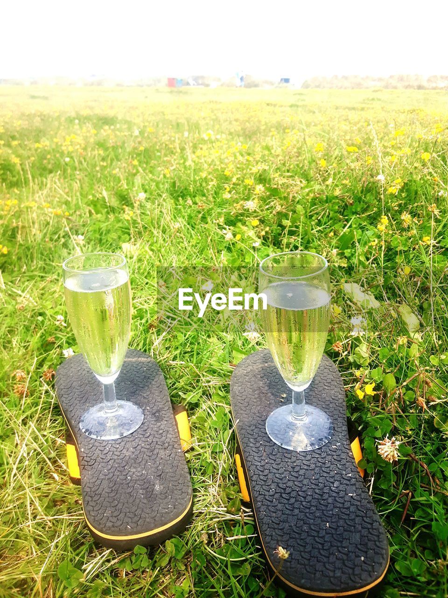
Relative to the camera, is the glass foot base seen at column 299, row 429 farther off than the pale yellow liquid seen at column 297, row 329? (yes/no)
yes
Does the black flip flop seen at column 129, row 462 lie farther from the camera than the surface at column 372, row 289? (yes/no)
no
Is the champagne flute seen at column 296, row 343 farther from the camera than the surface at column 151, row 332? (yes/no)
no
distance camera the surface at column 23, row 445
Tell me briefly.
From the lens, the surface at column 23, row 445 is about 0.668 meters away.
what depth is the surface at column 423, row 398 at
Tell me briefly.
Along the camera's viewing axis, the surface at column 423, row 398 is 0.612 meters out.
